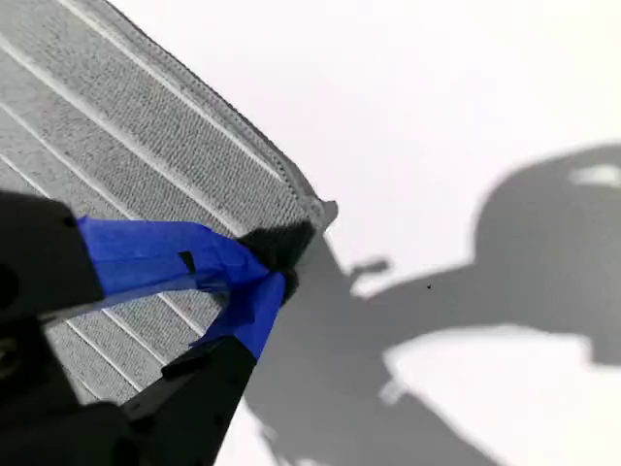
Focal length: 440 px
Looking through the camera, pixel column 571, row 434 is about 15 cm away.
From the look of it, pixel column 381, row 132 is 14 cm from the camera.
The distance from the camera to pixel column 377, row 19 is 13 cm.
The range from the camera to pixel column 514, row 277 is 14 cm.
In the comparison between pixel column 54, row 116 and pixel column 375, row 24, the closer to the camera is pixel column 375, row 24.
